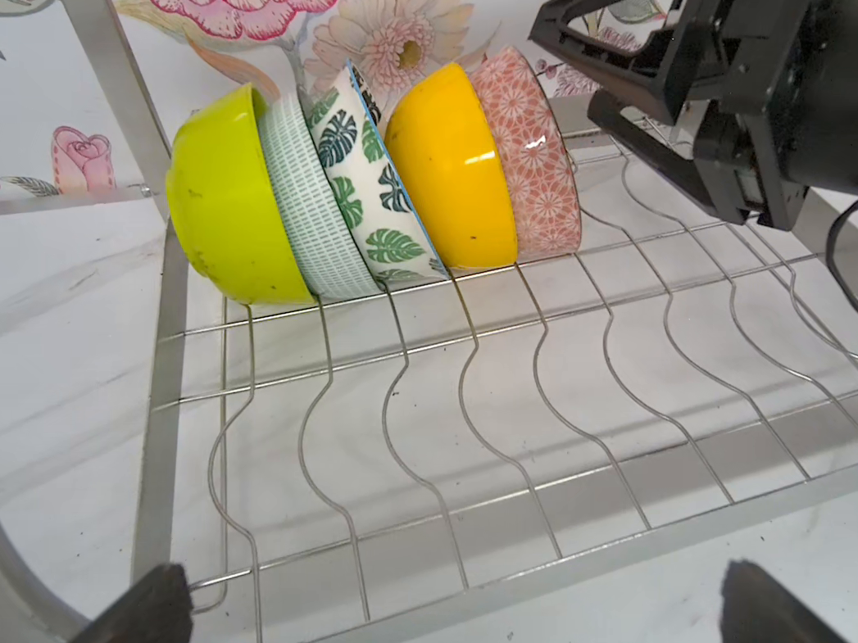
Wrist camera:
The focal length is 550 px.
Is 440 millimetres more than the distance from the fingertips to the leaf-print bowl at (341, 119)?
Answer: yes
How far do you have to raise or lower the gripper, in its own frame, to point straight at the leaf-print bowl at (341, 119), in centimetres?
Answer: up 3.7
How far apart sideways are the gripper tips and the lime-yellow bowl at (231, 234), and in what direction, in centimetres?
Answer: left 9.9
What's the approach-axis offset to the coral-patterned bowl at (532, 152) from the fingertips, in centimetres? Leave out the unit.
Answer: 20.7
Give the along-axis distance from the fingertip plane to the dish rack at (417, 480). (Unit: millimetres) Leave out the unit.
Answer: 145
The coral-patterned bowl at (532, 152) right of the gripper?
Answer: yes
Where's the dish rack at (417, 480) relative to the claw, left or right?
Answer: left
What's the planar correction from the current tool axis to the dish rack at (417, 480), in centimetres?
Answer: left 1.7, down 11.8
